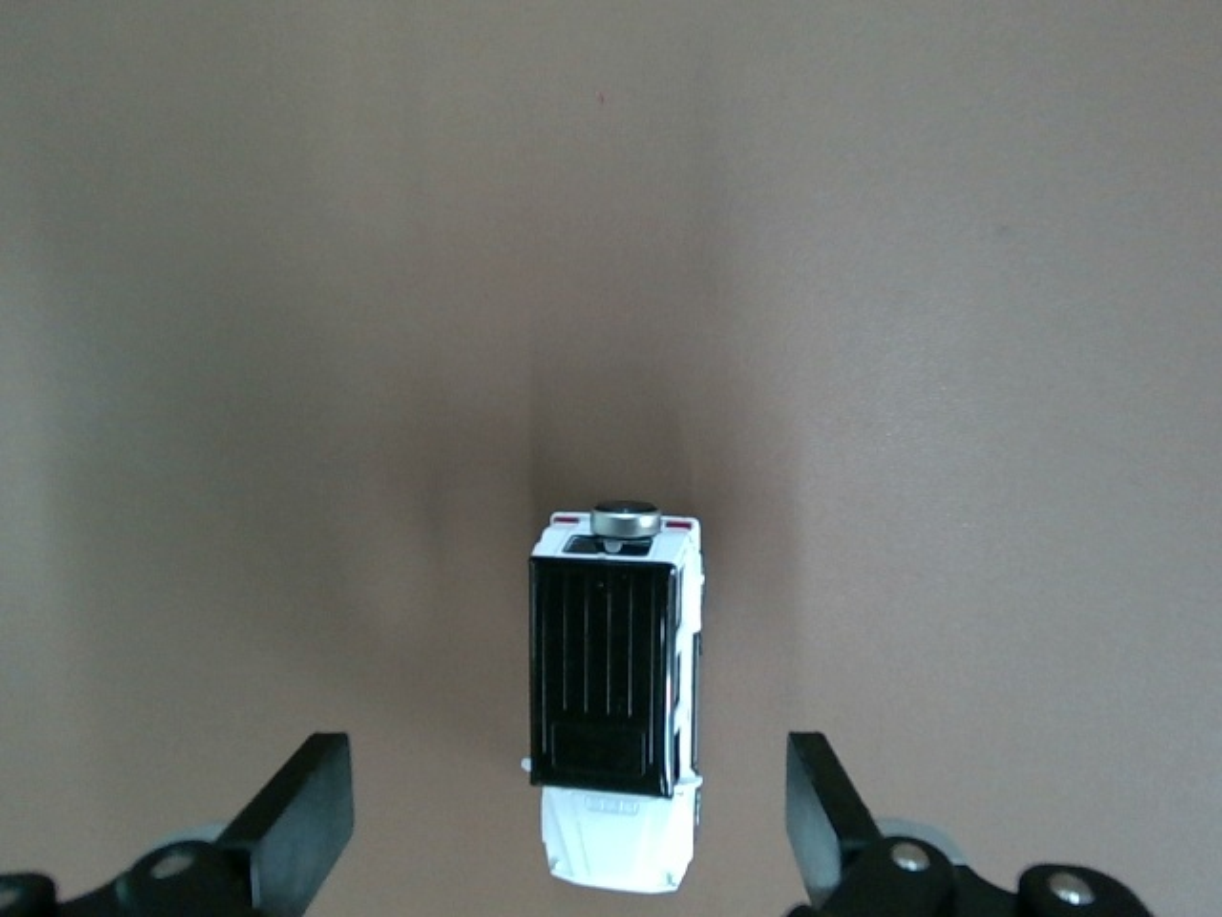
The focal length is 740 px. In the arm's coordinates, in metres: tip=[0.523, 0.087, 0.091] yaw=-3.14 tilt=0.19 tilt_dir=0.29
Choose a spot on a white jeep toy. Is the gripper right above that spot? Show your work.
White jeep toy: pixel (617, 572)
Spot straight below the gripper: (611, 662)
Gap right in the image ≈ 0.002 m
Gap up in the image ≈ 0.026 m
Image right, in the arm's axes = (cos(yaw), sin(yaw)) = (cos(-3.14), sin(-3.14)) = (-1.000, -0.002)
Image up, in the arm's axes = (-sin(yaw), cos(yaw)) = (0.002, -1.000)
Move = gap right · image right + gap up · image up = 0.002 · (-1.000, -0.002) + 0.026 · (0.002, -1.000) = (-0.002, -0.026) m
New position = tip + move = (0.523, 0.087) + (-0.002, -0.026) = (0.521, 0.061) m
Length of the move = √((-0.002)² + (-0.026)²) = 0.026 m
Lined up (within 0.02 m)? 0.026 ≥ 0.02, so no
